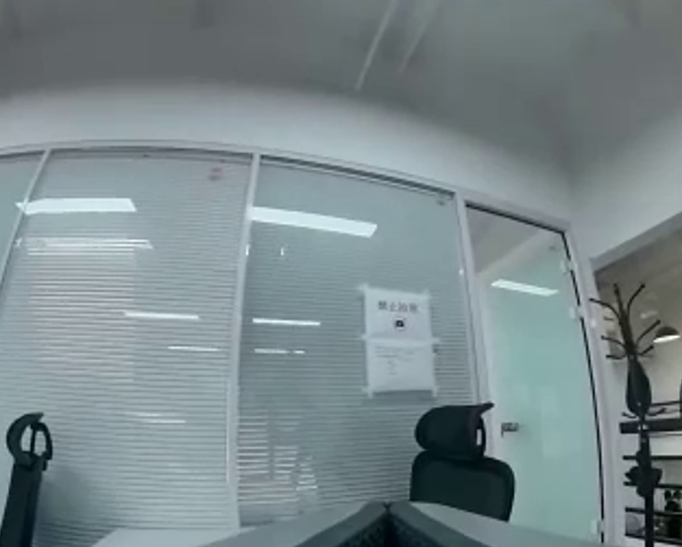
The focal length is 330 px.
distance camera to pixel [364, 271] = 1.48 m.
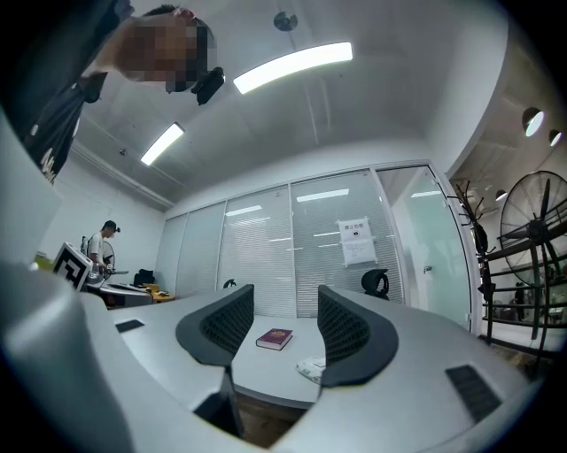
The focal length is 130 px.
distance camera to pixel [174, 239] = 2.32 m.
